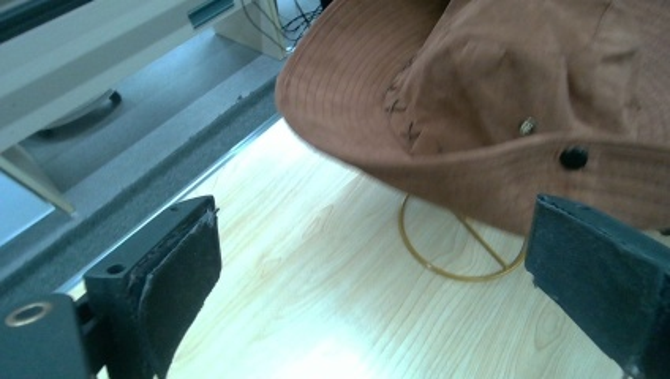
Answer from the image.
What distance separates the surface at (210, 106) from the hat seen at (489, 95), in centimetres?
Approximately 154 cm.
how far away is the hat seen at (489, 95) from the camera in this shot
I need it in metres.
Approximately 0.22 m.
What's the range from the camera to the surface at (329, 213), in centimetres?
Approximately 46 cm.
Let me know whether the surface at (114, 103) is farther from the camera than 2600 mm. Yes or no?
No.
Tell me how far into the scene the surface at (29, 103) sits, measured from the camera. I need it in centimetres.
Approximately 108 cm.
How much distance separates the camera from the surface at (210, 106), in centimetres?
Approximately 157 cm.
